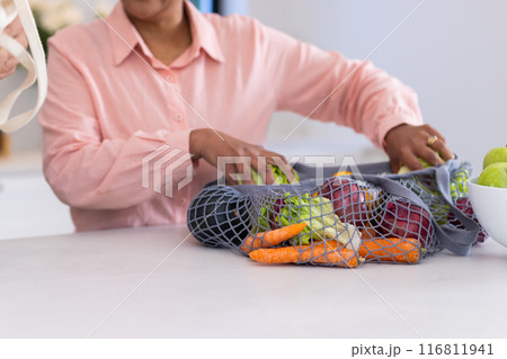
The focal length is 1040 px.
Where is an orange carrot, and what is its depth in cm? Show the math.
Position in the image: (308, 254)
Edges: (250, 253), (356, 256)
Size in the image = √((356 − 250)² + (256 − 253)²) = 106 px
True size ≈ 16.0 cm
Depth = focal length × true size / size in the image = 1040 × 16.0 / 106 = 157.0 cm
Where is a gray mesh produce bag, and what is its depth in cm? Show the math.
Position in the image: (343, 216)
Edges: (189, 223), (471, 212)
Size in the image = √((471 − 189)² + (223 − 212)²) = 282 px
True size ≈ 43.8 cm
Depth = focal length × true size / size in the image = 1040 × 43.8 / 282 = 161.5 cm
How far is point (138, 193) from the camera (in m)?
1.934
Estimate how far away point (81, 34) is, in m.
2.150
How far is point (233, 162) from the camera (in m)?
1.781
